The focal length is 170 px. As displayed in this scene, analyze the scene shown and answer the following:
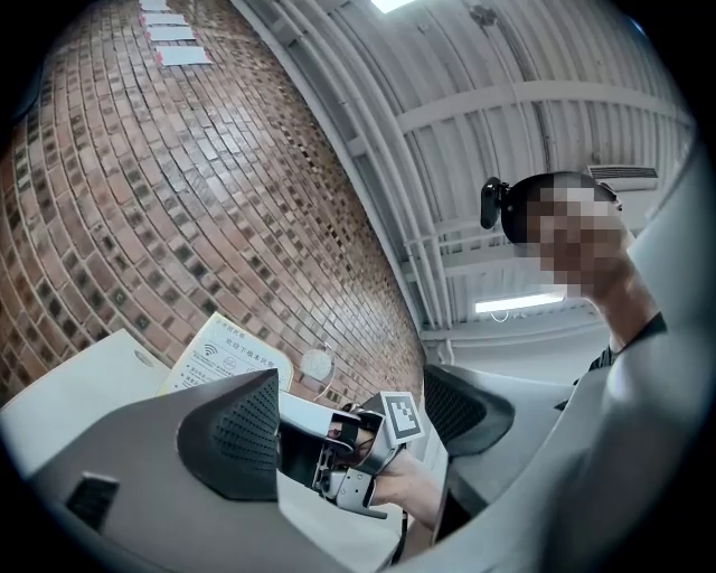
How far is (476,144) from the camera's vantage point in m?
1.189

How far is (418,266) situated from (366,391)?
1505 mm

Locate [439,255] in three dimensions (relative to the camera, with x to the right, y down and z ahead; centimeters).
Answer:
(95.1, -29.1, 174.8)

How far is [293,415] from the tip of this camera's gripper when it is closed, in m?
0.103

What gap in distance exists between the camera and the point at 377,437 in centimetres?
13.2

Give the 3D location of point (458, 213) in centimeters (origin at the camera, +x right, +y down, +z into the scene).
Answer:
(124.1, -81.6, 173.7)

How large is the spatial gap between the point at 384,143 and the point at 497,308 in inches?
87.84

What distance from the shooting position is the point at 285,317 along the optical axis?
2.337 ft

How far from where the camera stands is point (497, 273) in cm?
201.7

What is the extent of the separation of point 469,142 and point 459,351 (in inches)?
126.34

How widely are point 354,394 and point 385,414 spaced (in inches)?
42.79

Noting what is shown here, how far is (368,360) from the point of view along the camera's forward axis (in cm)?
125.0

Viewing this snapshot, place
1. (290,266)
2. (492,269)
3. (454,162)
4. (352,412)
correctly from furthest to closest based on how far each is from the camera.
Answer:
(492,269)
(454,162)
(290,266)
(352,412)

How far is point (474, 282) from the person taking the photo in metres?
2.271

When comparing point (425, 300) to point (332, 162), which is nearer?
point (332, 162)

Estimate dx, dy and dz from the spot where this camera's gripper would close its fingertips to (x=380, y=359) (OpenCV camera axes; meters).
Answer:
(0.238, 0.650, 1.317)

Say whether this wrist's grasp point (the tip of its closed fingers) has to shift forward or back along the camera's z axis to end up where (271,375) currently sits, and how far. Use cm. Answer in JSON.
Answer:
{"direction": "back", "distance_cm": 3.6}

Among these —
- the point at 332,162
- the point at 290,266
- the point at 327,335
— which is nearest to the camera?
the point at 290,266

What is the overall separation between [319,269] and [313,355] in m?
0.466

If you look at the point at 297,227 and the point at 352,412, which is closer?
the point at 352,412

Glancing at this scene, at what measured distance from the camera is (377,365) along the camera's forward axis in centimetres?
136.1

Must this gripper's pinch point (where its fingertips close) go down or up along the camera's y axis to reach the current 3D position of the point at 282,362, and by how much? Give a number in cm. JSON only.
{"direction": "down", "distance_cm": 4.6}

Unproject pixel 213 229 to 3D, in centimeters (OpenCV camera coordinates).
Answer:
(-50.2, -18.6, 48.7)

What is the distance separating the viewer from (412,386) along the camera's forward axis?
2182 mm

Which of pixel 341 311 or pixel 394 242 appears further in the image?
pixel 394 242

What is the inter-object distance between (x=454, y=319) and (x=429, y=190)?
2.445 meters

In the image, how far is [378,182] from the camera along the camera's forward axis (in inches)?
72.61
